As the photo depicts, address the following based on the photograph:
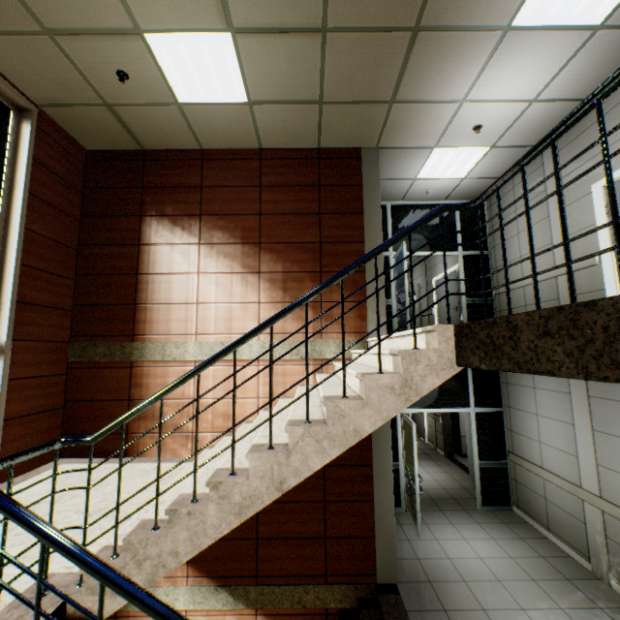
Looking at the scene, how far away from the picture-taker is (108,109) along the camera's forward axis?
14.6 feet

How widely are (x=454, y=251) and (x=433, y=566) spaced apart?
601cm

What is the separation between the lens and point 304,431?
2.17 meters

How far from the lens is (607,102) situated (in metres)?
4.33

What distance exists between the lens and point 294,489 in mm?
4648

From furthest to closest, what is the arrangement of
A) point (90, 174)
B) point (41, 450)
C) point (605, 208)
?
point (90, 174)
point (605, 208)
point (41, 450)

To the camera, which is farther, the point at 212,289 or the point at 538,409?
the point at 538,409

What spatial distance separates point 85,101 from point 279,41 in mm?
2881

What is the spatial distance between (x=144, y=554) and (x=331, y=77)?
5.18 meters

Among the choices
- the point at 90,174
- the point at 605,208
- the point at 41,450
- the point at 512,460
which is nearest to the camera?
the point at 41,450

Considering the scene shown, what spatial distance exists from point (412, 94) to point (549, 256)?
3.62 meters

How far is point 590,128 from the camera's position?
15.1 feet

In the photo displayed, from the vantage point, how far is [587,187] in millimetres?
4664

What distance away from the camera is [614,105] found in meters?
4.24

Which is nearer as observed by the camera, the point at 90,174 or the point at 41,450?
the point at 41,450

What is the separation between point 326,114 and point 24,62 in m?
3.78

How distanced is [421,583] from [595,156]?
21.9 feet

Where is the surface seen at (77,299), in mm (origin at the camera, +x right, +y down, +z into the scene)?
(-3772, -165, 5020)

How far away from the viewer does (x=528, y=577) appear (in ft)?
14.9

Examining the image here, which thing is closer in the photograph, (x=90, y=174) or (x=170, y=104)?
(x=170, y=104)

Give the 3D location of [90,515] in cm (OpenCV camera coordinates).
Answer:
(-215, 201, 303)

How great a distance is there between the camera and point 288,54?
12.0ft

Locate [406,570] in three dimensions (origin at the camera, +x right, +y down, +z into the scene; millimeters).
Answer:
(1468, 3963, 4723)
